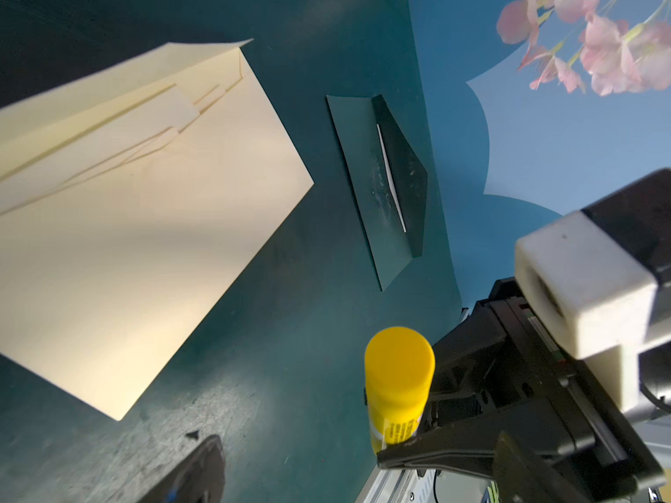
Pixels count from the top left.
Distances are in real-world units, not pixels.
The distance of the spot at pixel (328, 332) from the spot at pixel (348, 162) is about 0.18 m.
Seen from the camera, the spot at pixel (227, 194) lies at a depth of 0.21 m.
Along the camera's viewing axis, the spot at pixel (328, 332) is 0.28 m out.
Along the camera's viewing axis, the spot at pixel (348, 162) is 0.34 m out.
The range from the camera to the spot at pixel (153, 211) is 0.18 m.
Comparing the spot at pixel (227, 392) and the spot at pixel (457, 86), the smaller distance from the camera belongs to the spot at pixel (227, 392).
The real-world distance between the spot at pixel (227, 194) and the spot at pixel (457, 86) is approximately 0.53 m.
